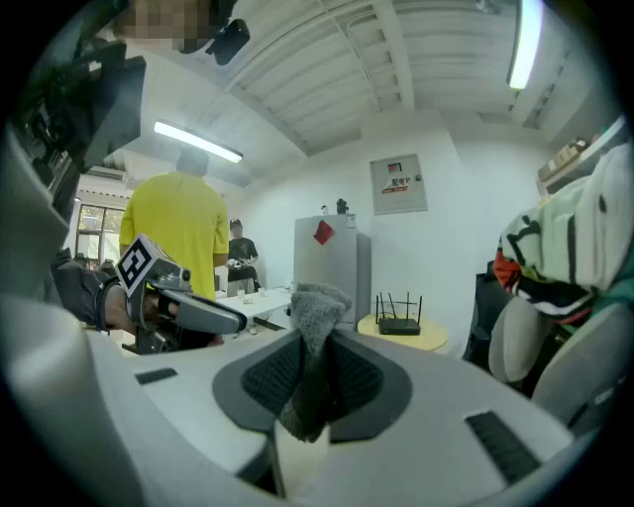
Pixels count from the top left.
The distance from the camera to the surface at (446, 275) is 101.4 centimetres.
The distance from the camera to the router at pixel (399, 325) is 81.8 centimetres.
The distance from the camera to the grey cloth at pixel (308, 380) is 9.1 centimetres.
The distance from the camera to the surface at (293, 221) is 220.1 centimetres.
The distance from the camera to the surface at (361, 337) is 8.6 centimetres.
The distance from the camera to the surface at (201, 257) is 65.9 centimetres.
